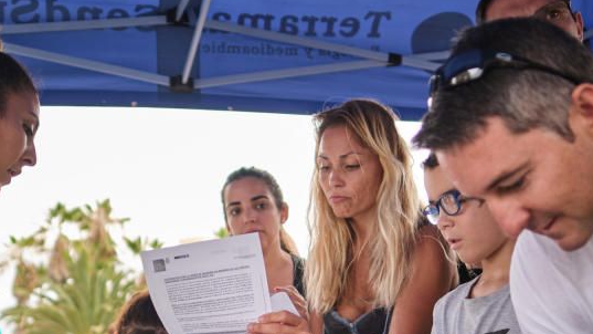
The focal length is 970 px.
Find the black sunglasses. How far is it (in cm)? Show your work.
Pixel: (482, 65)
Edge pixels: (431, 74), (585, 79)
Apparent span = √((585 − 431)² + (79 − 74)²) = 154 px
Actual span ≈ 17.2 cm
Depth = focal length × actual span ÷ apparent span = 970 × 17.2 ÷ 154 = 108.3 cm
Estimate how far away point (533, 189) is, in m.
1.077
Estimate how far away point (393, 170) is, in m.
1.987
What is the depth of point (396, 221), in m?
1.933
